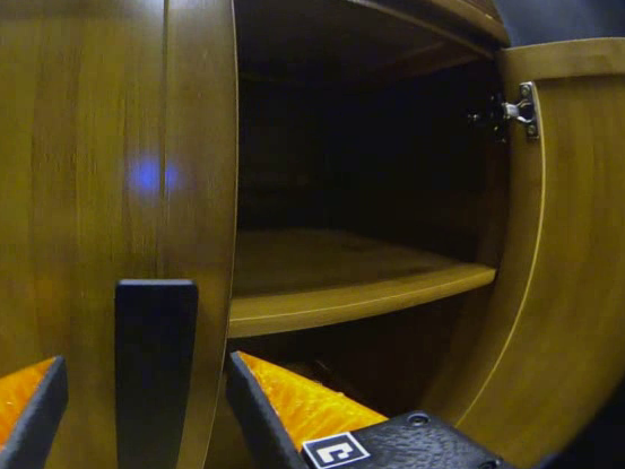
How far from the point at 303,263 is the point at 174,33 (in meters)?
0.22

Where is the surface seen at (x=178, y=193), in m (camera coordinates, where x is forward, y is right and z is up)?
(0.137, -0.054, 0.019)

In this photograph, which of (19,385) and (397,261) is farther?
(397,261)

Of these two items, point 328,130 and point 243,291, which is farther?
point 328,130

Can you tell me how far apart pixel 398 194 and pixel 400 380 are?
0.795ft

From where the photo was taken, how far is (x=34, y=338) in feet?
0.38

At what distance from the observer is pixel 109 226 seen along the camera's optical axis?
0.12 metres

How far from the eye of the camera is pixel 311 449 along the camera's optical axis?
0.259 feet

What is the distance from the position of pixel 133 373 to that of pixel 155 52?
5.79 inches

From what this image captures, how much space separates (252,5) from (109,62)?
0.12 meters

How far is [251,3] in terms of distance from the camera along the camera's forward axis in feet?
0.61

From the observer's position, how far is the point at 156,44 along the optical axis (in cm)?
12.0

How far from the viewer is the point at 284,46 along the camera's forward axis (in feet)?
0.94

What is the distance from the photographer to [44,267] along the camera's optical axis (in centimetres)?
11.4

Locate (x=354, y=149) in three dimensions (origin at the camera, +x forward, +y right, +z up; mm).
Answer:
(493, 64, 128)

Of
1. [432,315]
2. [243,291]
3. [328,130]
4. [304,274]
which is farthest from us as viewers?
[328,130]

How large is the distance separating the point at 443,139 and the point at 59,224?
13.80 inches

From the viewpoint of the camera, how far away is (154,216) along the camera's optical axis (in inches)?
5.25

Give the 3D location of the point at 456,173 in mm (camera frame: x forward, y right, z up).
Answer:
(340, 149, 61)

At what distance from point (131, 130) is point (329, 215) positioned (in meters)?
0.45

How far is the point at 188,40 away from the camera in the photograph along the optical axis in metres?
0.13

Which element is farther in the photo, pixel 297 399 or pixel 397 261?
pixel 397 261

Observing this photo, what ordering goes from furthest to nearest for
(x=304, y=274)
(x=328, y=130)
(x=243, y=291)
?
(x=328, y=130)
(x=304, y=274)
(x=243, y=291)
